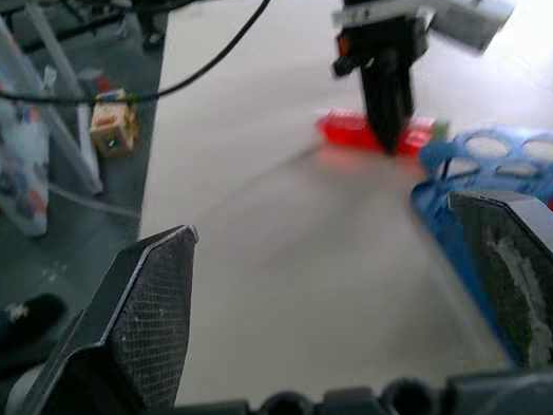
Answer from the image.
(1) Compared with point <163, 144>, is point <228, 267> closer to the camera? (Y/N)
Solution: Y.
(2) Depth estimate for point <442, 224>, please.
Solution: 26.8 cm.
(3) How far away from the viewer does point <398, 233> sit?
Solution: 28.9 cm.
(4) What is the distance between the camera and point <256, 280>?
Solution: 26.8 cm.
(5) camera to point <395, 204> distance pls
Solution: 31.0 cm.
